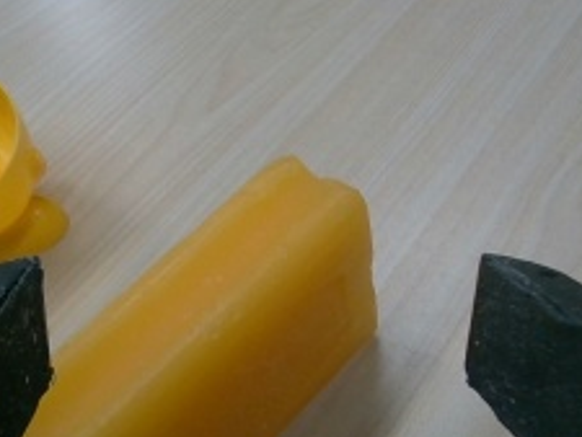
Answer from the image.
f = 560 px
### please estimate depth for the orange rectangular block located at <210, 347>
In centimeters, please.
13.1 cm

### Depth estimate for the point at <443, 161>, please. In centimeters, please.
24.6 cm

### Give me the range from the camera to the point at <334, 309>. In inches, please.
6.3 in

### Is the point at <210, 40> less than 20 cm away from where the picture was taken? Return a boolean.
false

